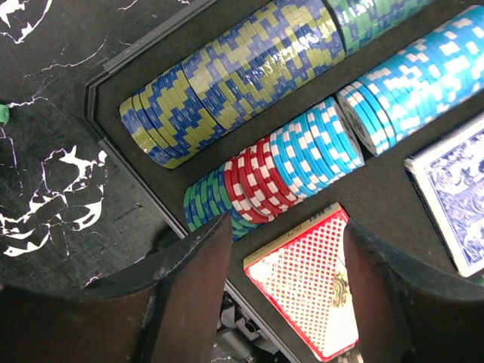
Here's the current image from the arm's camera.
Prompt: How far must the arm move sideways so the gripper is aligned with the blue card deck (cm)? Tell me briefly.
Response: Roughly 10.5 centimeters right.

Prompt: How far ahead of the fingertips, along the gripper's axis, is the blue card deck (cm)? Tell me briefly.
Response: Looks like 3.9 centimeters.

